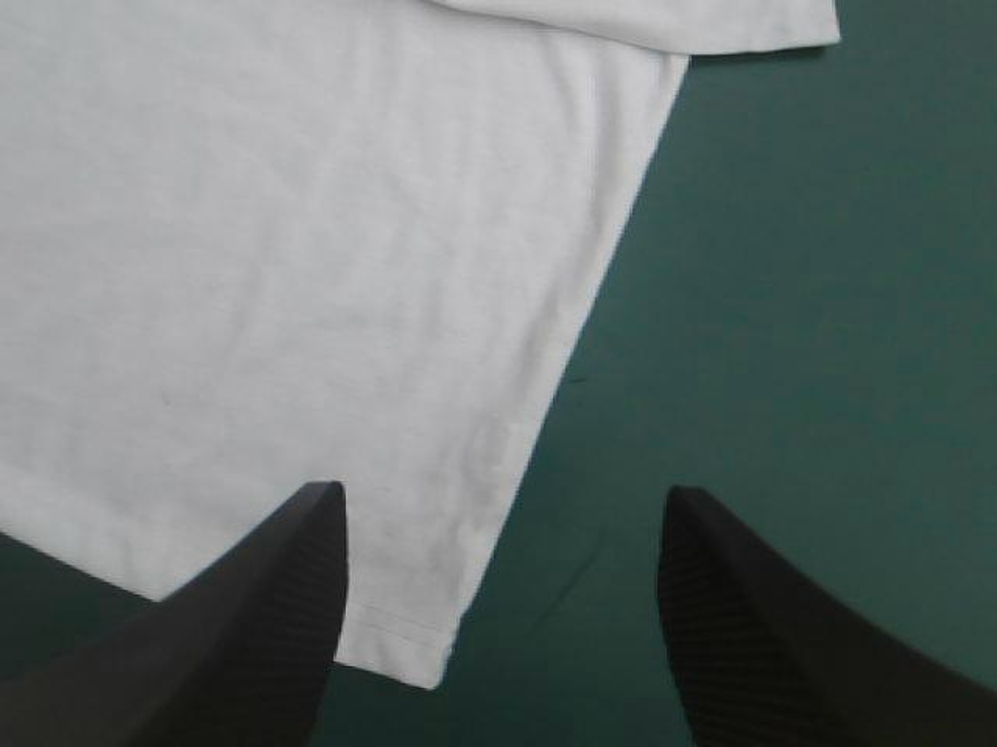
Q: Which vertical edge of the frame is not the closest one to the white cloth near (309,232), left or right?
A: right
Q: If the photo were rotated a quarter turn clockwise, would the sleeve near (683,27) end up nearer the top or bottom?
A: bottom
